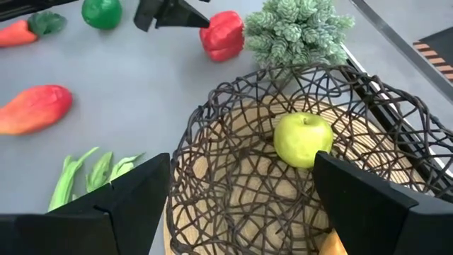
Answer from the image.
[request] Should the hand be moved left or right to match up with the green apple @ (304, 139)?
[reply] right
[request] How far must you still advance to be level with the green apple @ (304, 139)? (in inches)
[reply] 6.3 inches
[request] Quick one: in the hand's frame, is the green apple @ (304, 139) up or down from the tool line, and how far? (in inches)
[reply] down 2.3 inches
